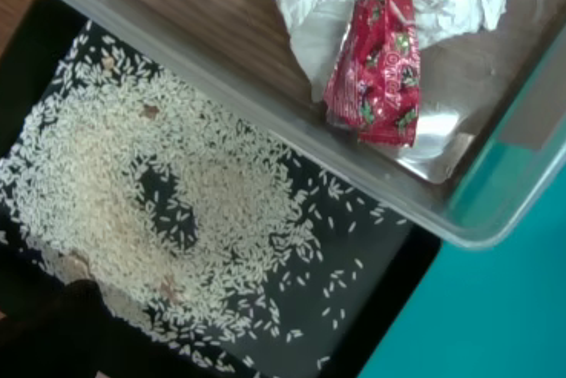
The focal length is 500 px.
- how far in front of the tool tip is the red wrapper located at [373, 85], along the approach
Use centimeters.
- About 18.1 centimeters along the axis.
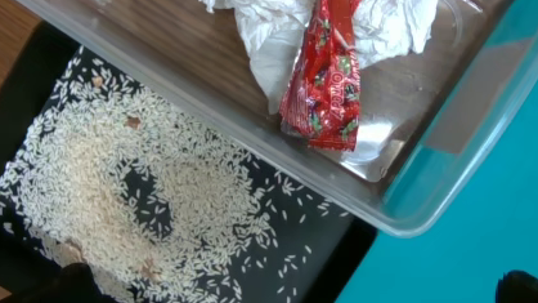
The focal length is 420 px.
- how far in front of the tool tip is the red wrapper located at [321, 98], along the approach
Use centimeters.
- About 18.1 centimeters along the axis.
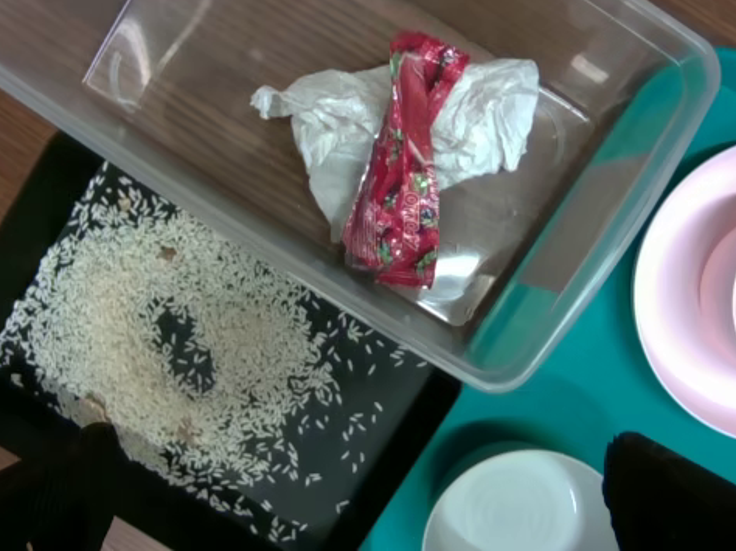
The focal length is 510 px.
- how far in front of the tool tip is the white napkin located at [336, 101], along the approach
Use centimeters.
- About 20.2 centimeters along the axis.
